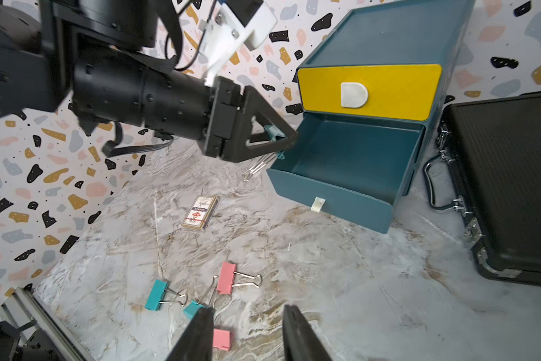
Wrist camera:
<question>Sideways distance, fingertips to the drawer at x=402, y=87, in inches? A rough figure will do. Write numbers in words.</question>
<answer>Right: seven inches</answer>
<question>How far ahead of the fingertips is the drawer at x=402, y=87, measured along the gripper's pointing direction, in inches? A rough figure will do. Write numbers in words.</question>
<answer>Nine inches</answer>
